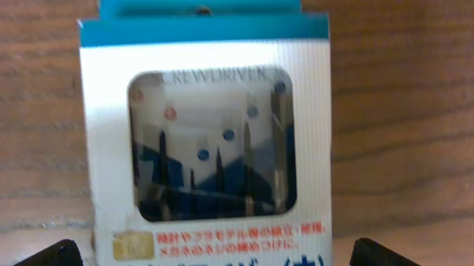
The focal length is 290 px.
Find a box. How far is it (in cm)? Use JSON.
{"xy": [208, 85], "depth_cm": 9.7}
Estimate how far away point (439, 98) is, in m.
0.113
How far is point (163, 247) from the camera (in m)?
0.084
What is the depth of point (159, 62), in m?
0.082
